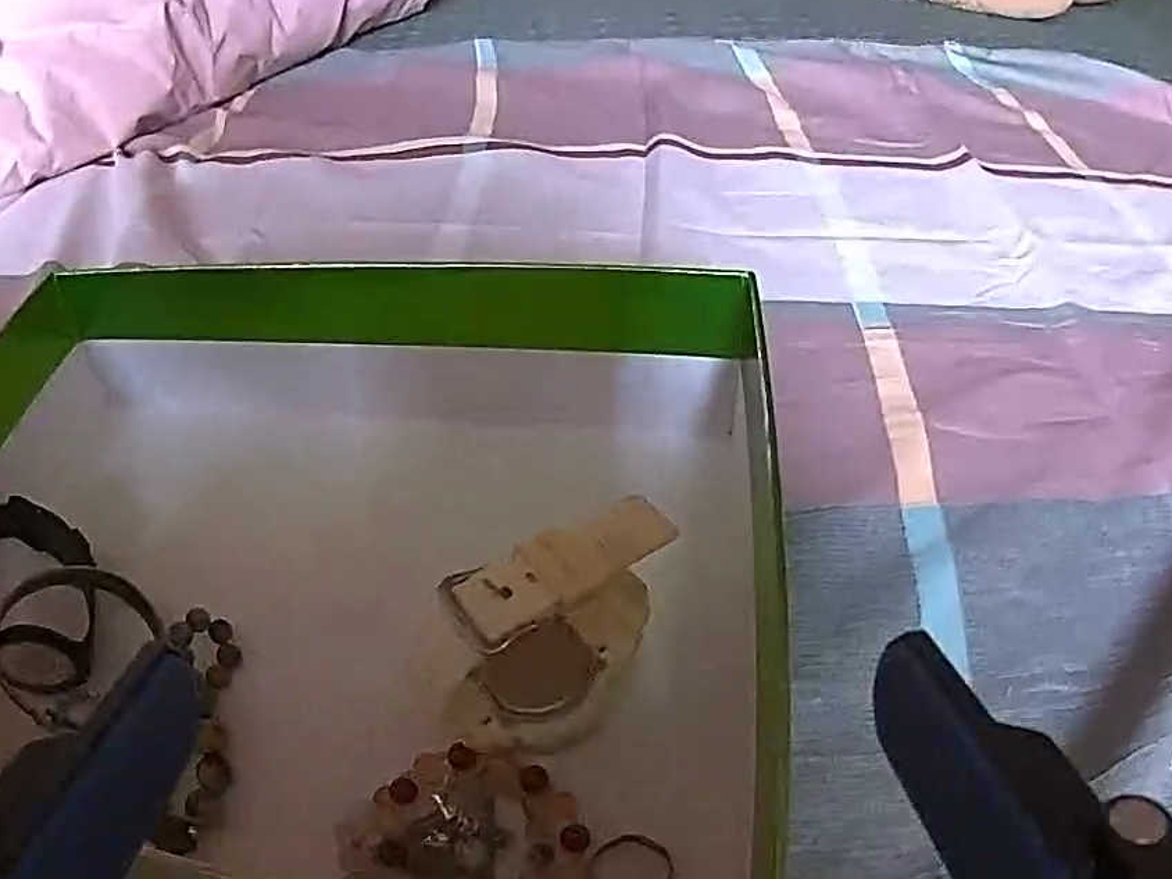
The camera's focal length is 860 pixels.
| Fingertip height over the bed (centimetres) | 11.5 |
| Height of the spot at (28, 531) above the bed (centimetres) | 2.2 |
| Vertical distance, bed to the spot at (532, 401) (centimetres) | 1.5 |
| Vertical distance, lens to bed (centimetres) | 22.9 |
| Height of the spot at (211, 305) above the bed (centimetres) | 5.7 |
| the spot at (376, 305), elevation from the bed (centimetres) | 5.7 |
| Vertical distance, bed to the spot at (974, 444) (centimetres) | 0.0 |
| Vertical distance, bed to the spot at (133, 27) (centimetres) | 9.1 |
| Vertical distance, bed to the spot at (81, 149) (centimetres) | 1.8 |
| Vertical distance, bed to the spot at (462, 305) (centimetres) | 5.7 |
